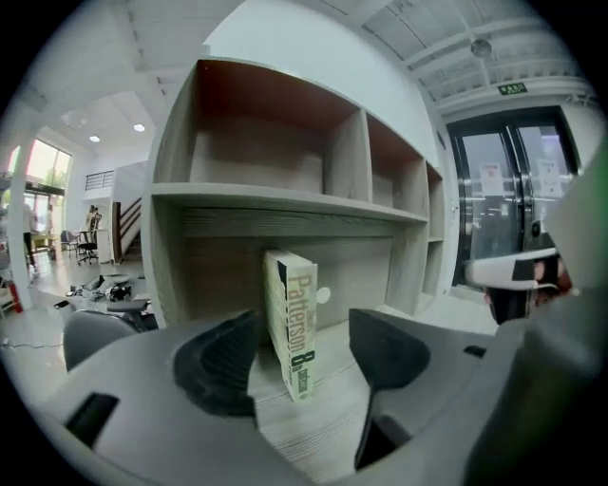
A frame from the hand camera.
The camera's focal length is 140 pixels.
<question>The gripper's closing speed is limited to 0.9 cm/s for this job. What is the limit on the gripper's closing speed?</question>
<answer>The gripper's closing speed is limited to 0.9 cm/s.</answer>
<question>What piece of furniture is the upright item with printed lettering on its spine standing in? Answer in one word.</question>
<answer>Shelf</answer>
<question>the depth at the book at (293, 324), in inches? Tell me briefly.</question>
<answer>5.8in, roughly.</answer>
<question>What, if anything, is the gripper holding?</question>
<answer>Nothing, its jaws are open</answer>
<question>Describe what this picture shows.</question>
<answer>A fisheye view shows an open gripper facing a wooden shelf unit with a single Patterson book standing in a lower compartment, with a bright room and dark double doors in the background.</answer>
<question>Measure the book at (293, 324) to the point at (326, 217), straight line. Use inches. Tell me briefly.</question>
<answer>Straight line: 9.7in.</answer>
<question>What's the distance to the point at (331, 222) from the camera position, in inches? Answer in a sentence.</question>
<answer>Its depth is about 13.5in.</answer>
